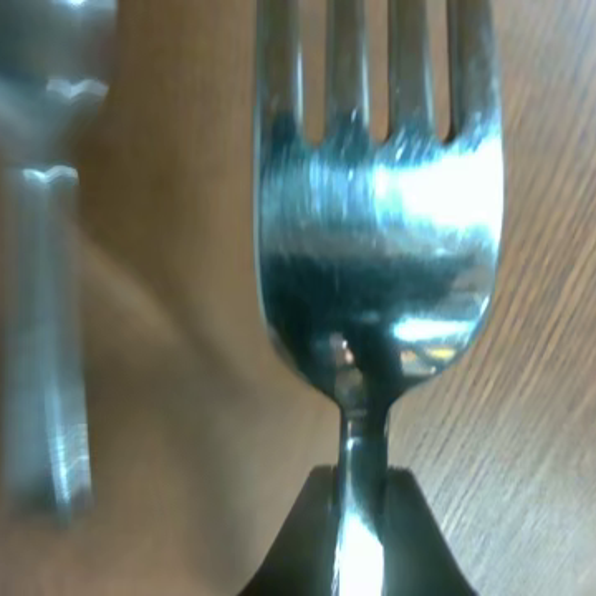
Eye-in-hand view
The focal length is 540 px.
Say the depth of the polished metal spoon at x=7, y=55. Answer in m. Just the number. 0.101
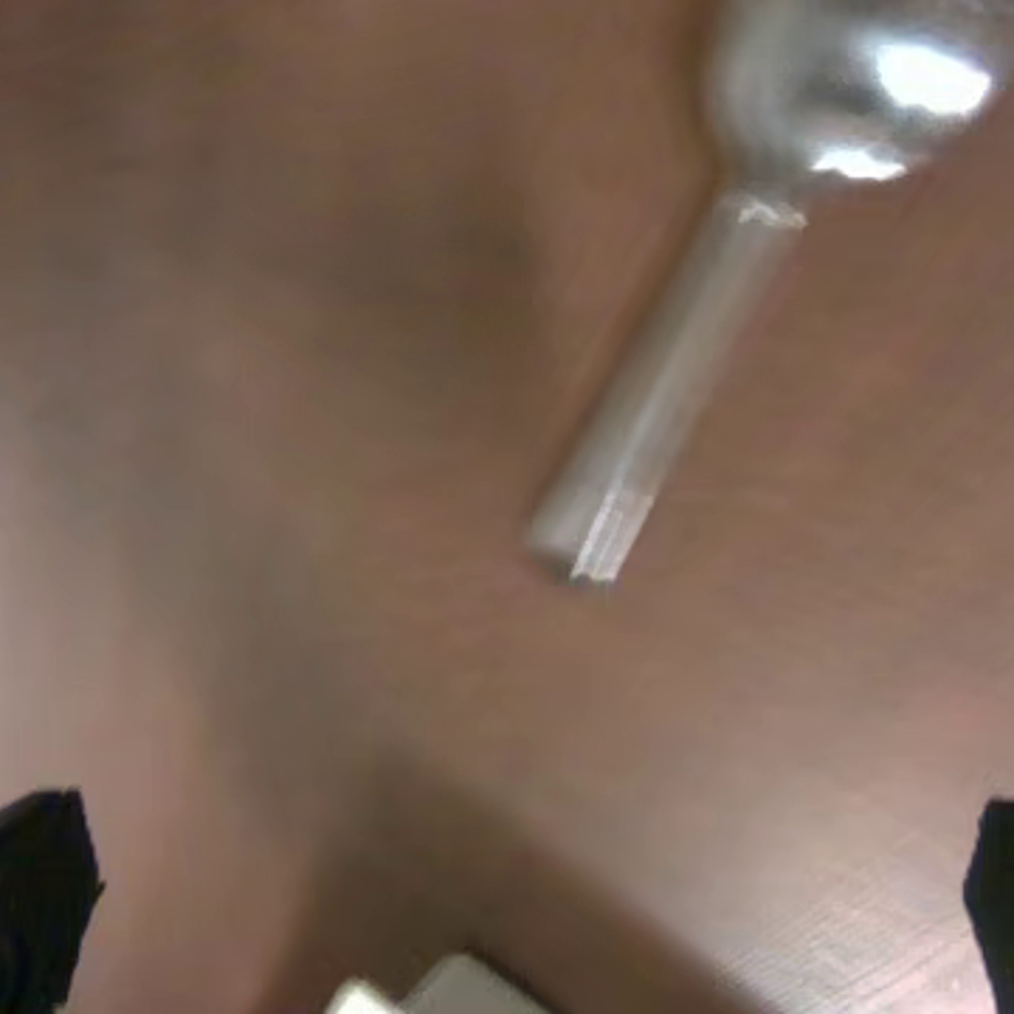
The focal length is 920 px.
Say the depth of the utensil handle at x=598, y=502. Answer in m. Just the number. 0.241
